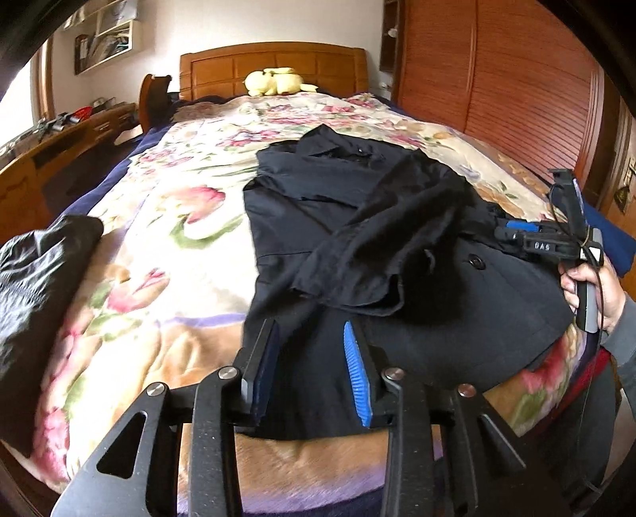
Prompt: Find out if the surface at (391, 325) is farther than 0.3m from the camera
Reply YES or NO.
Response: NO

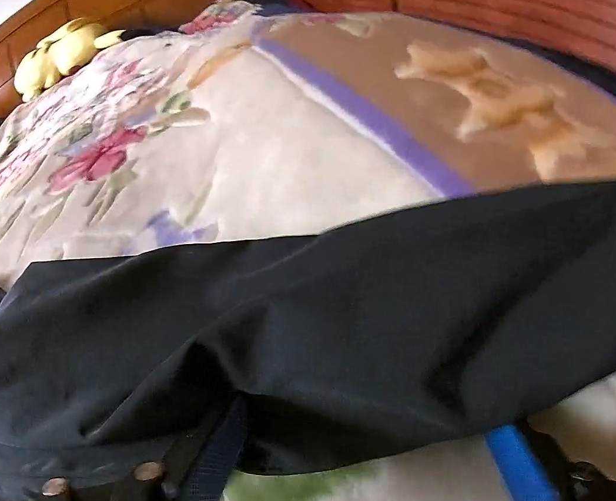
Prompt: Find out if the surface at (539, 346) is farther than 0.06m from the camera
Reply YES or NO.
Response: YES

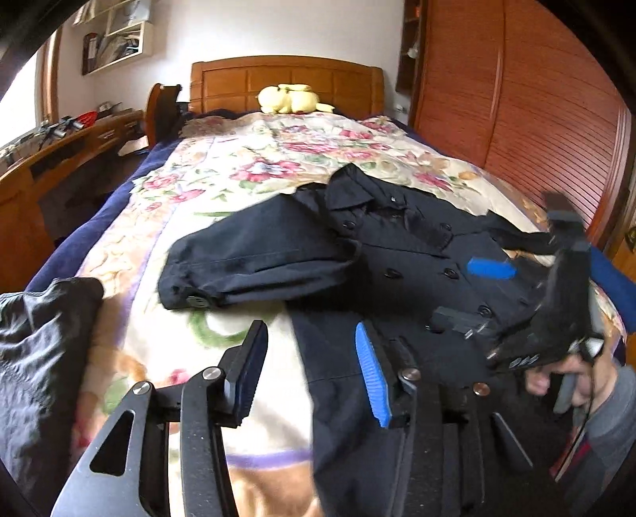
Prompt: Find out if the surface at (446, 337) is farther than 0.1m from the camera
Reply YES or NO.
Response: YES

